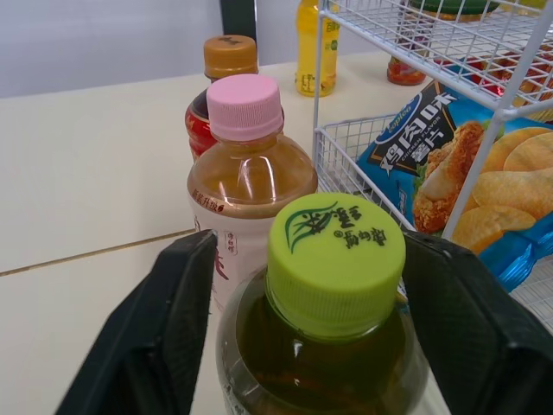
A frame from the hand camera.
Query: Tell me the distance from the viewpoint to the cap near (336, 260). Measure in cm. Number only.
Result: 6.8
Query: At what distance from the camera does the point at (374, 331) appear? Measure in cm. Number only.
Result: 7.7
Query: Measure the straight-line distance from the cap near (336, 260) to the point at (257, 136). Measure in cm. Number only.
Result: 7.6
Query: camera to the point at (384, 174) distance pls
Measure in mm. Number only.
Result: 266
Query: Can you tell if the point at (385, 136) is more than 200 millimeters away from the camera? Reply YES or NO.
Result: YES
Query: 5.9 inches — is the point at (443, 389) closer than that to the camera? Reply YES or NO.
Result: YES
